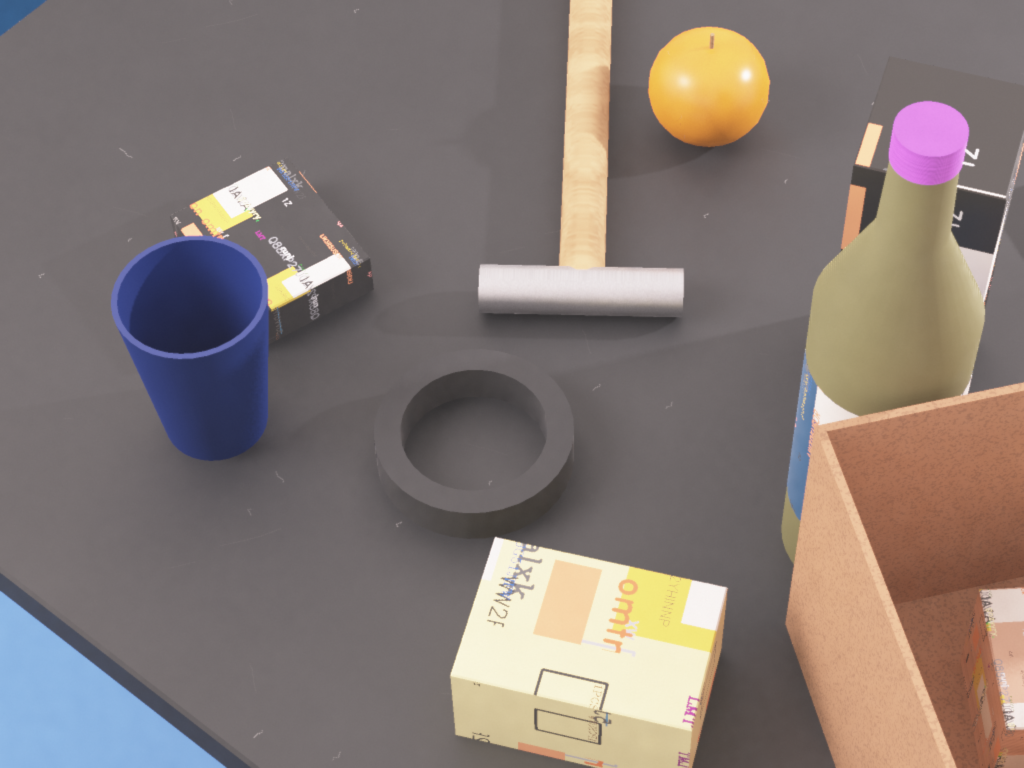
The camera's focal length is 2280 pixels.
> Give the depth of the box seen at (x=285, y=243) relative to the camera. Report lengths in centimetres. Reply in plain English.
Close to 124.3 cm.
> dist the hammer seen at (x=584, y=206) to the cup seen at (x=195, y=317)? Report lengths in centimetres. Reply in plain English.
Roughly 22.6 cm in a straight line.
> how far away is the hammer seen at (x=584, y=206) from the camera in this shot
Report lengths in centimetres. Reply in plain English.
Looks like 125.9 cm.
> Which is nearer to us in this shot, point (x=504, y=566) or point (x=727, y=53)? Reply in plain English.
Point (x=504, y=566) is the nearer one.
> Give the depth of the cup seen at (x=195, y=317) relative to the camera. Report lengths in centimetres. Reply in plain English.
That's 118.7 cm.
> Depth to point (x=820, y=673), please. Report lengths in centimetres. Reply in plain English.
107.5 cm or so.
